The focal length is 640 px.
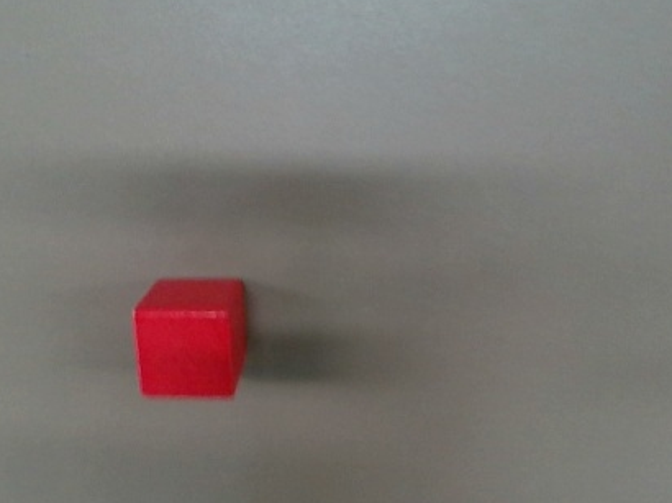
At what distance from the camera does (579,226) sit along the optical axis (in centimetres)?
34.0

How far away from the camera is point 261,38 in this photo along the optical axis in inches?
12.20

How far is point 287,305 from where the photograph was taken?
34.6 cm

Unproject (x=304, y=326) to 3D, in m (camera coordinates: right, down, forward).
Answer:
(-0.018, 0.042, 0.349)

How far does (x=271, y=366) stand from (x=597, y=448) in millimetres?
195

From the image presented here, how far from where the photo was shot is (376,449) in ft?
1.216

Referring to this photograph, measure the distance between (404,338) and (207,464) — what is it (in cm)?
14.1

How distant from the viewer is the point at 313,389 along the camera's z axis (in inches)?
14.15

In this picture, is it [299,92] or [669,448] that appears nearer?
[299,92]

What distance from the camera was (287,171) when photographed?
1.073 ft

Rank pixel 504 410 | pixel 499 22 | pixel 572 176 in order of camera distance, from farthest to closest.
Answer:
pixel 504 410 > pixel 572 176 > pixel 499 22

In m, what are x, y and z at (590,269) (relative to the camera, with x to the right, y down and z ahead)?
(0.133, 0.010, 0.346)

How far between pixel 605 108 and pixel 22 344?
0.334 meters

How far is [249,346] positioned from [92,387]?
0.097m

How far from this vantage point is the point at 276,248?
337 mm

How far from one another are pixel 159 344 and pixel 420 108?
0.171 m

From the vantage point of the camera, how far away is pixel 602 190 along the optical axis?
33.5 cm

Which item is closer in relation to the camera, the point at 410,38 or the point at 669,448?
the point at 410,38

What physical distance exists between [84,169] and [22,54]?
62 mm

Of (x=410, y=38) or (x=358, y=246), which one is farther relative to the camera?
(x=358, y=246)

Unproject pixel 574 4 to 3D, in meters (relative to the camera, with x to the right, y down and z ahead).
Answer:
(0.110, -0.114, 0.311)

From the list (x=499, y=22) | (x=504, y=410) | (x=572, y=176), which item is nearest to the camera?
(x=499, y=22)

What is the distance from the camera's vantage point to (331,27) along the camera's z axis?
1.017 ft
